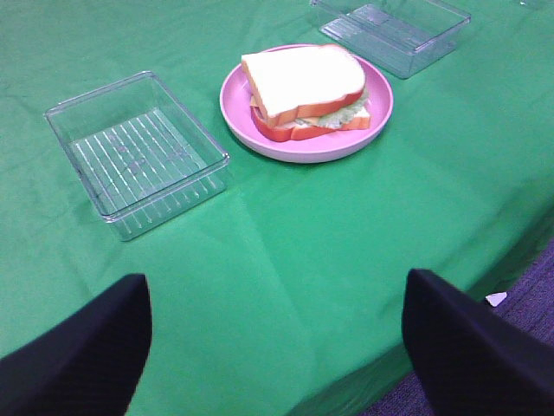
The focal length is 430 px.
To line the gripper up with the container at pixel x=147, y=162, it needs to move 14.2 centimetres to the left.
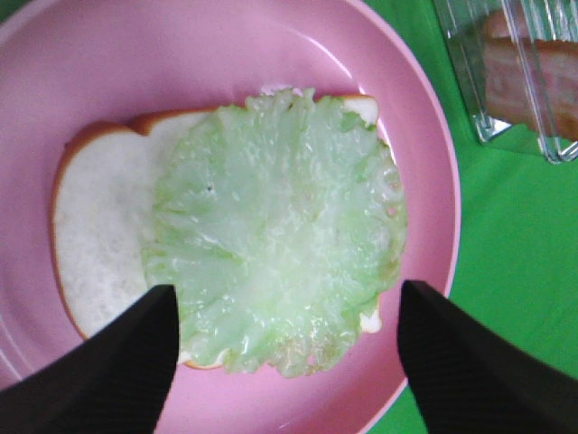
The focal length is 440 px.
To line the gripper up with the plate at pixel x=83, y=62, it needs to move 6.8 centimetres to the left.
